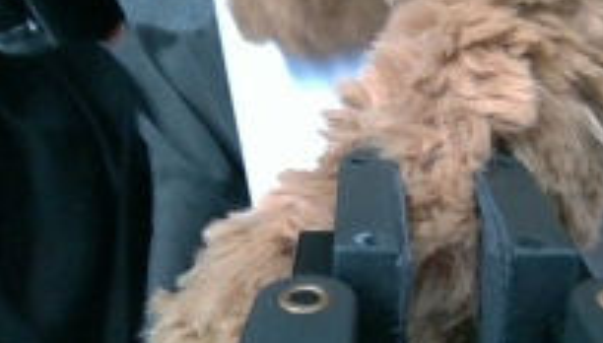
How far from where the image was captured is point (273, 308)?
0.234 ft

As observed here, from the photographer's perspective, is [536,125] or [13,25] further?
[13,25]

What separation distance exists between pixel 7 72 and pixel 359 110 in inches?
12.07

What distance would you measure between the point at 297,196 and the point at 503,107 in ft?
0.119

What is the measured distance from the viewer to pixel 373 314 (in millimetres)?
80

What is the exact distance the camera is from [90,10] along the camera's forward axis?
542 mm

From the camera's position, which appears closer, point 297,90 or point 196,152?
point 297,90

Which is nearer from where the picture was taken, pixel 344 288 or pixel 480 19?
pixel 344 288

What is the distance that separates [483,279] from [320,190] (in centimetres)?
3.1

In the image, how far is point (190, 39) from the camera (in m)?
0.449

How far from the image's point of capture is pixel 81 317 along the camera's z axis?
283 mm

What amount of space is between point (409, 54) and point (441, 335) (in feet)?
0.149

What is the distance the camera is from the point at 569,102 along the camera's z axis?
10.2 cm

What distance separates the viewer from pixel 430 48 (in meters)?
0.104

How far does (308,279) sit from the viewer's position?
7.6cm

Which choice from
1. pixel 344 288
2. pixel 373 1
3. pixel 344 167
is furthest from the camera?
pixel 373 1

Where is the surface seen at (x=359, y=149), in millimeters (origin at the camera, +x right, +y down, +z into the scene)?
(9, -4, 102)

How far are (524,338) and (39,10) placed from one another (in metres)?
0.543

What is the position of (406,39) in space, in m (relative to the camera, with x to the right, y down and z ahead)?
(0.018, -0.023, 0.108)

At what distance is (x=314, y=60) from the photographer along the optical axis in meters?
0.229

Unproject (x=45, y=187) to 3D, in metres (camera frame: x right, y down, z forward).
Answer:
(-0.115, 0.007, 0.302)

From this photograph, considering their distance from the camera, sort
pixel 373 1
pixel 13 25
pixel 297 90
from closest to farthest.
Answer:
pixel 373 1
pixel 297 90
pixel 13 25

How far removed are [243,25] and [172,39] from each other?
26.8cm
